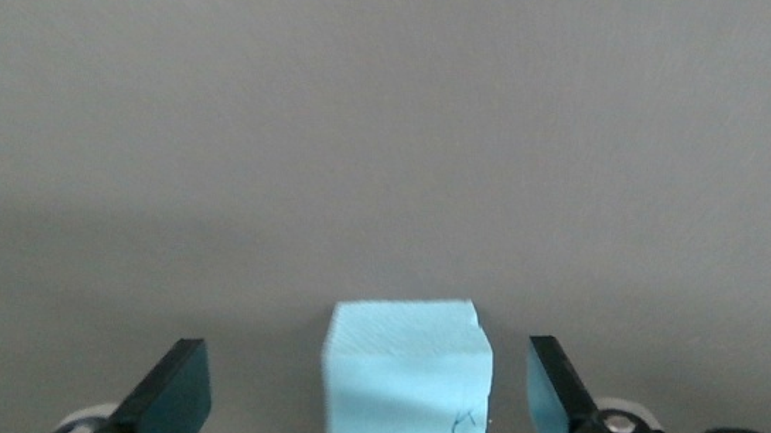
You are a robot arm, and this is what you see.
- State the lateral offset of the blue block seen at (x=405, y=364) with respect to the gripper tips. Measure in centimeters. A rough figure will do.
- right by 1 cm
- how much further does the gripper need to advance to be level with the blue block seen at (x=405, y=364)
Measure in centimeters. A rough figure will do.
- 3 cm
